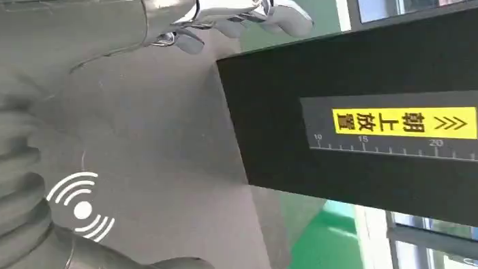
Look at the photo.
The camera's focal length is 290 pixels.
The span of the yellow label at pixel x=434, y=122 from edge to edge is 19 mm.
